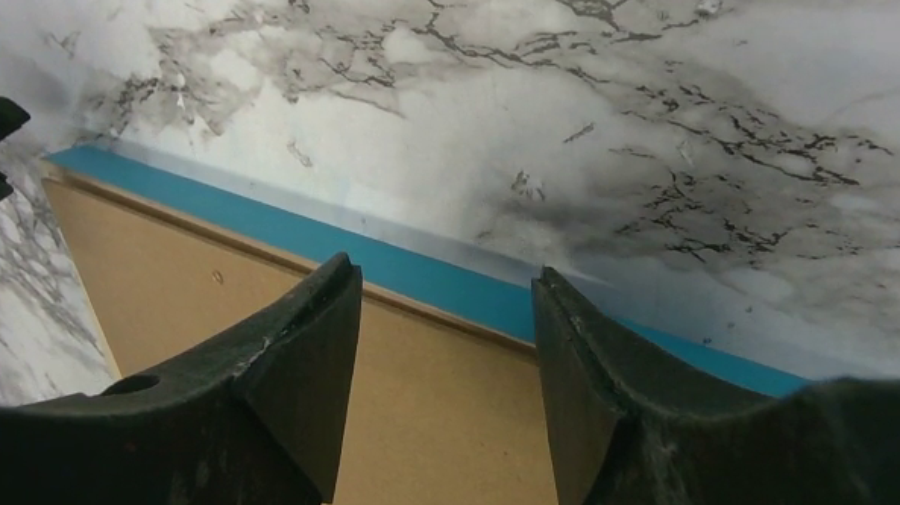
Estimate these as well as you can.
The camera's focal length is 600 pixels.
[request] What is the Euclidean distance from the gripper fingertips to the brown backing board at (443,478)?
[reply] Something like 8.0 centimeters.
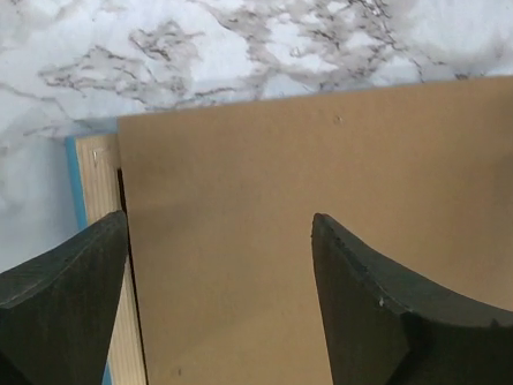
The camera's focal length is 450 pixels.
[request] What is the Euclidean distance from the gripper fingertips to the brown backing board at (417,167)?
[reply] Something like 16.7 centimeters.
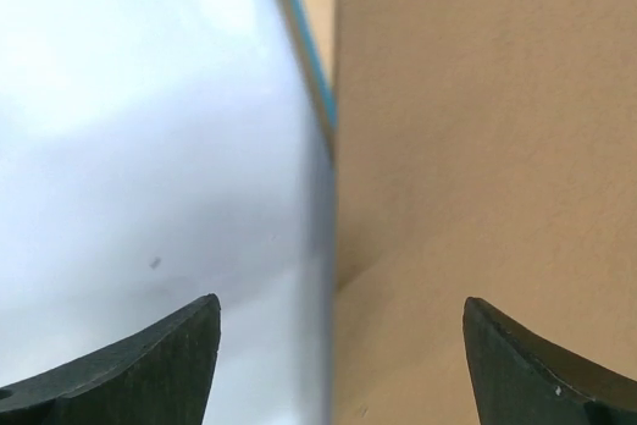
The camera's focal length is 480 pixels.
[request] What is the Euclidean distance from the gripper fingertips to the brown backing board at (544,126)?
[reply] Something like 12.4 centimeters.
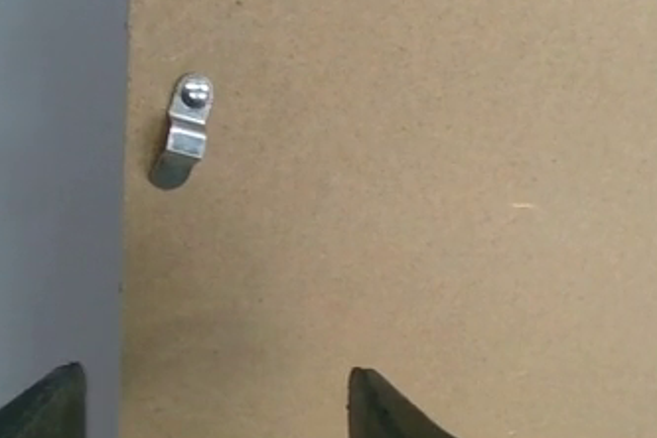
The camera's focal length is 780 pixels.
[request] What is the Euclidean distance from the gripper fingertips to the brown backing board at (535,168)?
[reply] Something like 10.7 centimeters.
